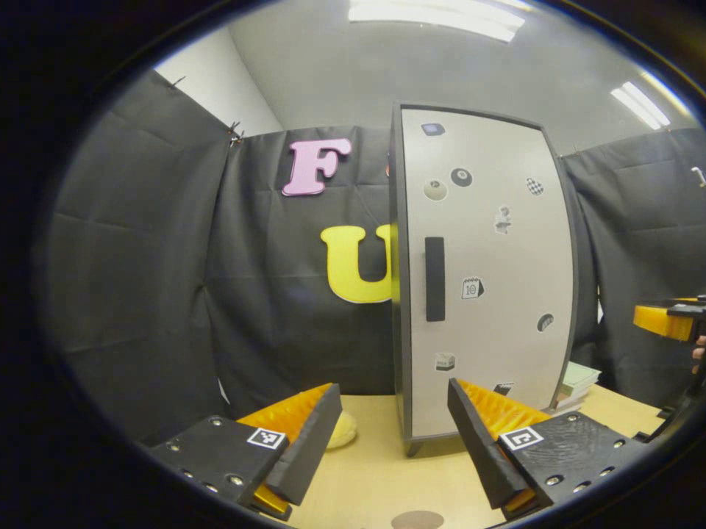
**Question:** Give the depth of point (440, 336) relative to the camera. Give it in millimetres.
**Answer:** 371

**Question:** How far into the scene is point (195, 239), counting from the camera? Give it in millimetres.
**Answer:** 845

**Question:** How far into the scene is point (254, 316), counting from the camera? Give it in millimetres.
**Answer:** 915

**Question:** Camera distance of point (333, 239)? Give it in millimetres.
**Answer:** 949

